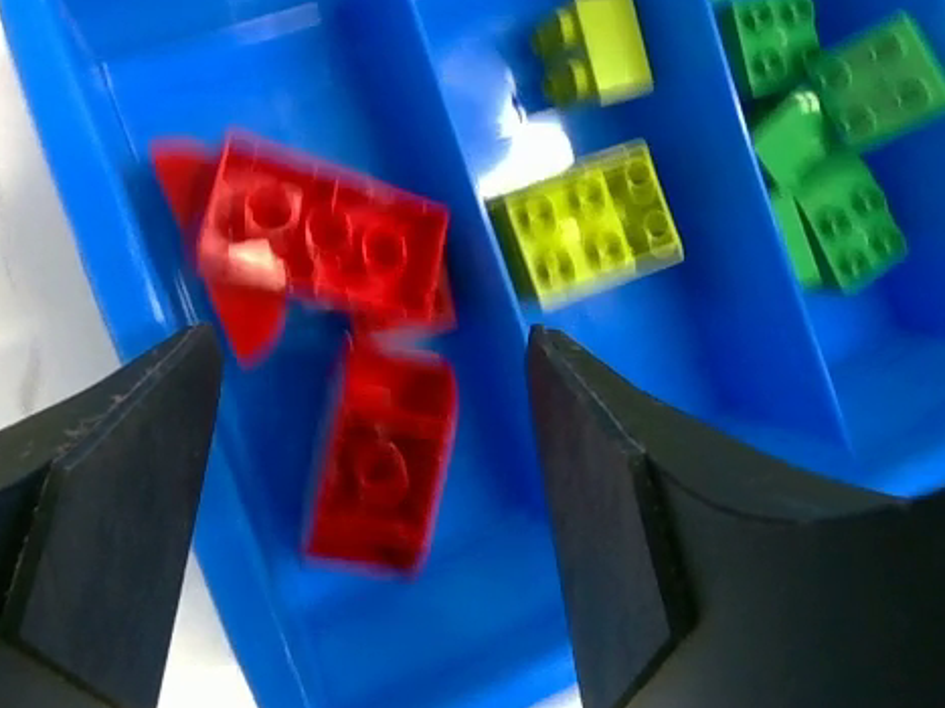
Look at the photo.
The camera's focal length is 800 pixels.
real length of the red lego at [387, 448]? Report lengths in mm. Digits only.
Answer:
57
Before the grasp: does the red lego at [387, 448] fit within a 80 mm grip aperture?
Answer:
yes
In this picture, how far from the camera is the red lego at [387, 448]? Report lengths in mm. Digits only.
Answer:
210
